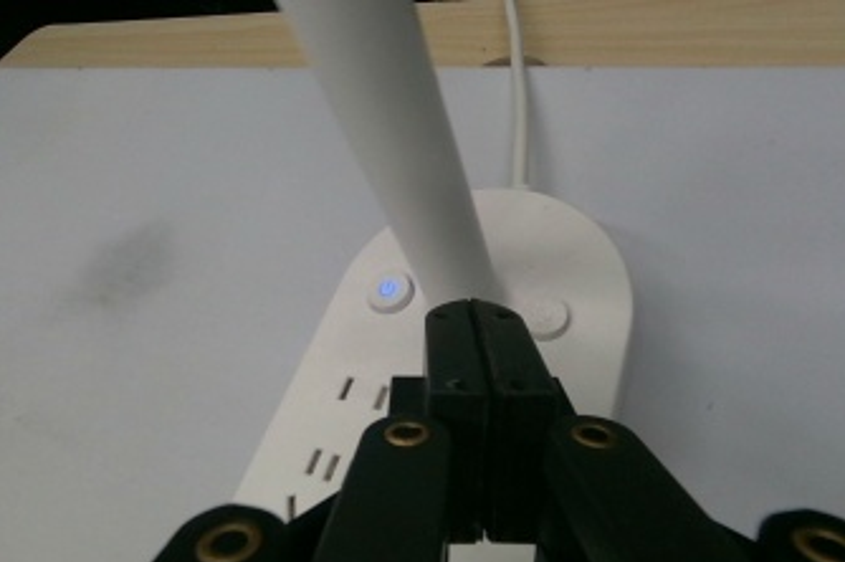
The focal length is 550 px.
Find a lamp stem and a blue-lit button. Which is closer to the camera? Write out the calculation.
Lamp stem: pixel (393, 130), depth ≈ 10.5 cm
Blue-lit button: pixel (390, 289), depth ≈ 18.4 cm
Compare the depths: 10.5 < 18.4
Closer to the camera: lamp stem
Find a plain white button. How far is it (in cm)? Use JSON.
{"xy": [547, 315], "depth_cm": 16.3}
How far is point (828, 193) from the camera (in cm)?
18.8
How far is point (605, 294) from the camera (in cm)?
16.4
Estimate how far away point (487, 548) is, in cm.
13.3
